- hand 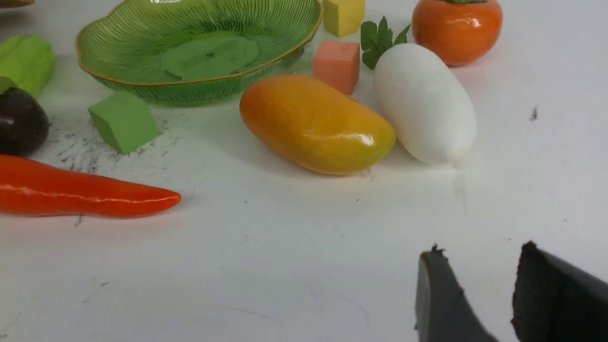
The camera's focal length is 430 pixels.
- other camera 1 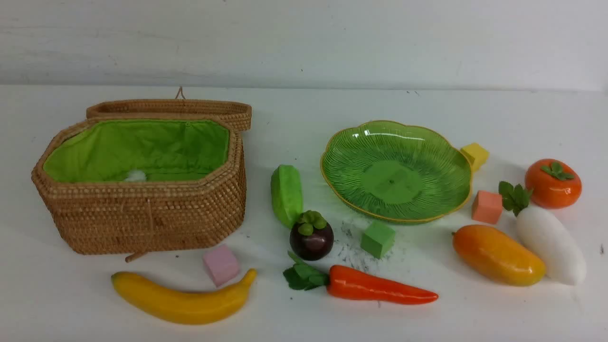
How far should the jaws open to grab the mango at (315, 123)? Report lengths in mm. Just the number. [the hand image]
60
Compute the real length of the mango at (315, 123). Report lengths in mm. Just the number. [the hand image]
112
